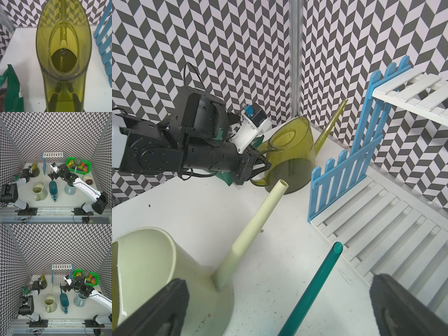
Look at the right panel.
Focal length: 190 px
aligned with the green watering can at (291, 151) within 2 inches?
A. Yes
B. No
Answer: B.
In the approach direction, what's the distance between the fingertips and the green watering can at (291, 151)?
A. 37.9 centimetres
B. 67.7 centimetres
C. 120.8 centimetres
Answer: A.
